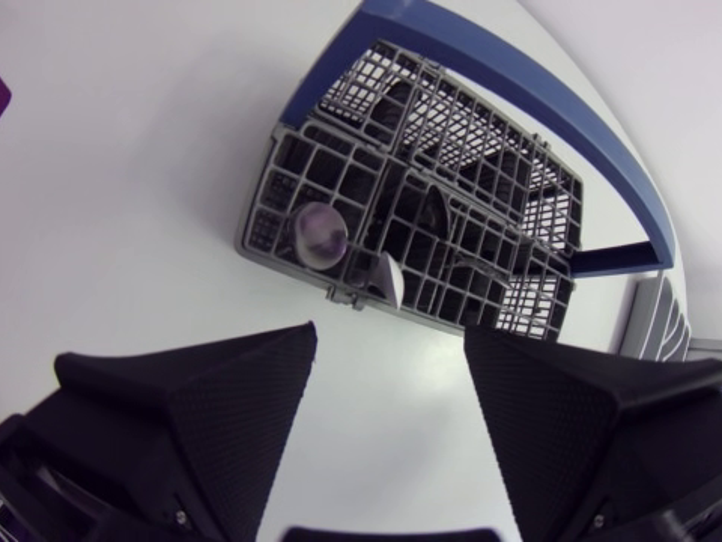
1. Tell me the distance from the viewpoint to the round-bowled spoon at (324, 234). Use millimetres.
~137 mm
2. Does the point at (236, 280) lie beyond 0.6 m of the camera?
no
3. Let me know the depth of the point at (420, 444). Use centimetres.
~30.9 cm
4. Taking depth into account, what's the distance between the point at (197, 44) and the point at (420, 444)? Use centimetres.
~44.0 cm
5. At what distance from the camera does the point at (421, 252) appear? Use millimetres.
~180 mm
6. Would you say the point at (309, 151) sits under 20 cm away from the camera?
yes
